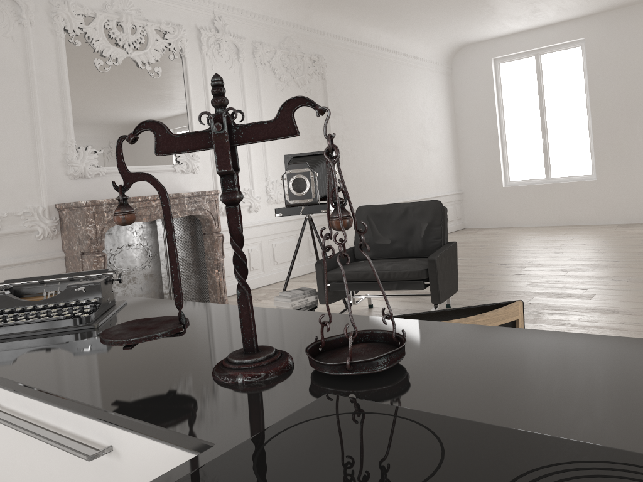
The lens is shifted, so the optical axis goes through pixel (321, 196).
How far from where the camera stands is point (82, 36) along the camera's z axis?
5.25 meters

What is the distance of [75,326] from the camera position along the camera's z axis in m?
1.33

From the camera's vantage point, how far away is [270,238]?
7075 mm

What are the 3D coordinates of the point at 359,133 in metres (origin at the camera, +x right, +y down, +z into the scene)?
(0.61, -1.00, 8.87)

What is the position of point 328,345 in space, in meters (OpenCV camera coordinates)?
(0.01, 0.25, 0.93)

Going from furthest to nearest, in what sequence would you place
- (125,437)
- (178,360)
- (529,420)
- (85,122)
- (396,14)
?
(396,14) → (85,122) → (178,360) → (125,437) → (529,420)

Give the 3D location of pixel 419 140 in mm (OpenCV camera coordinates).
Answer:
(1855, -1053, 10480)

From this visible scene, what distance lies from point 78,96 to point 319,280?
2.87m

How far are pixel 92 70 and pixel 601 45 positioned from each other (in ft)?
28.8

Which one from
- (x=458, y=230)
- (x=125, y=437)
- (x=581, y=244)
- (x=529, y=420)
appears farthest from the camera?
(x=458, y=230)

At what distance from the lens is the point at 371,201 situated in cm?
902

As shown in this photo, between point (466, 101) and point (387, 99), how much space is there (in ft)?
9.15

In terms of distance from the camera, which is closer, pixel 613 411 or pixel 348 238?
pixel 613 411

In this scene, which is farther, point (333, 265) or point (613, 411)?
point (333, 265)

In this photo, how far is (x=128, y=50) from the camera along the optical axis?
5.61 metres

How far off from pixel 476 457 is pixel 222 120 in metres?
0.60

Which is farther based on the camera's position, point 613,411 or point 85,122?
point 85,122

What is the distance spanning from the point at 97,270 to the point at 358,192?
23.8 ft

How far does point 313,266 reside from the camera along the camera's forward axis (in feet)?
25.3

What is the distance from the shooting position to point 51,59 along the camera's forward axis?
4992 mm

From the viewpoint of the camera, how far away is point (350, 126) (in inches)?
342

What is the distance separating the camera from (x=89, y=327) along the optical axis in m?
1.32

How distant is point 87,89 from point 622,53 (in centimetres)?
895
